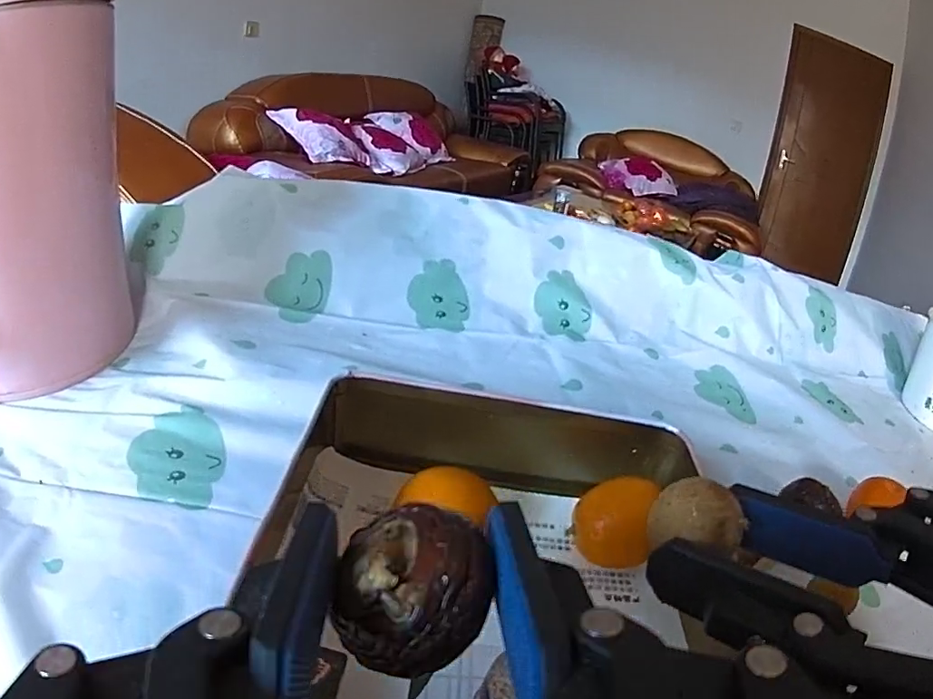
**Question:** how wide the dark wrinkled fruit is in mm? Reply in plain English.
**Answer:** Just about 31 mm.

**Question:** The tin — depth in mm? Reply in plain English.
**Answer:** That's 227 mm.

